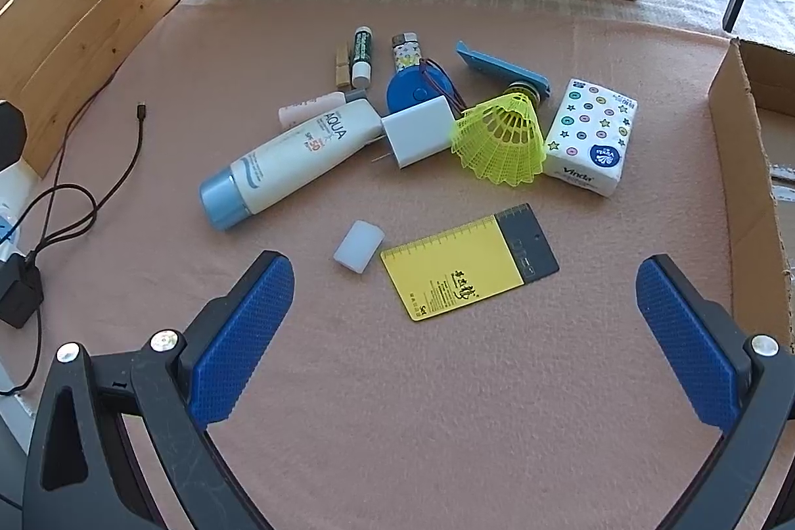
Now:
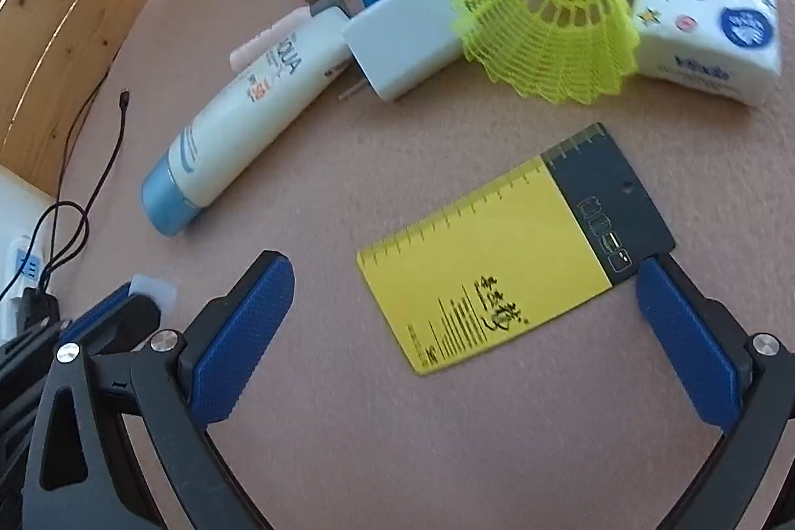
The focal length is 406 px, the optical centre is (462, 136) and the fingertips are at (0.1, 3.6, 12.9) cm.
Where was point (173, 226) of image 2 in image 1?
[227, 224]
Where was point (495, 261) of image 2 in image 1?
[464, 264]
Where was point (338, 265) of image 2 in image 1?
[362, 261]
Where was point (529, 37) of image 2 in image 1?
[486, 146]
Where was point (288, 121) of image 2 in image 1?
[329, 168]
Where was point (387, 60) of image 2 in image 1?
[404, 145]
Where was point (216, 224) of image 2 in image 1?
[260, 227]
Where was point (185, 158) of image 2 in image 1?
[251, 177]
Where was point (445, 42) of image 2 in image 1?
[441, 141]
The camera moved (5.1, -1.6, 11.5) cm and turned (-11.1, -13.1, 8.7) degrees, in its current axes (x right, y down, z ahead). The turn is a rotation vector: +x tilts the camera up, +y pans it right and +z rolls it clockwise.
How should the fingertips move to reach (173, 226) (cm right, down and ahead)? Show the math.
Match in image 1: (227, 224)
Lens distortion: too large to triangulate
Depth ≈ 16.2 cm
Right of the camera ≈ -14.6 cm
Down from the camera ≈ 4.5 cm
From the fingertips = (right, down, depth) − fingertips = (-14.6, 4.5, 16.2) − (0.1, 3.6, 12.9) = (-14.7, 0.9, 3.3) cm
Between the fingers? no
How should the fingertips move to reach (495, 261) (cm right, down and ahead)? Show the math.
Match in image 1: (464, 264)
Lens distortion: small
Corrected for the turn = (464, 264) rotated by (11.1, 13.1, -8.7) degrees = (570, 175)
Shift in y = 175 − 261 = -86 px
Pixels from centre = 175 − 136 = 39 px
Depth = (focal length × move down − pixels from centre × move ahead) ÷ shift = (406 × (-1.6) − 39 × 11.5) ÷ (-86) = (-649.6 − 448.5) ÷ (-86) = -1098.1 ÷ (-86) = 12.8 cm
Right of the camera ≈ 1.1 cm
Down from the camera ≈ 4.1 cm
From the fingertips = (right, down, depth) − fingertips = (1.1, 4.1, 12.8) − (0.1, 3.6, 12.9) = (1.0, 0.5, -0.1) cm
Between the fingers? yes
